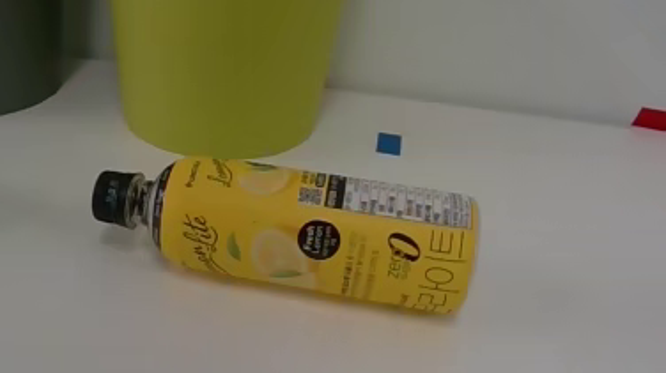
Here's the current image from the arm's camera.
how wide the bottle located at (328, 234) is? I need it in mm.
Looks like 61 mm.

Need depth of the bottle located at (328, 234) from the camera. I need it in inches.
It's roughly 14 in from the lens.

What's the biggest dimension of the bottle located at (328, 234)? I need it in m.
Somewhere around 0.20 m.

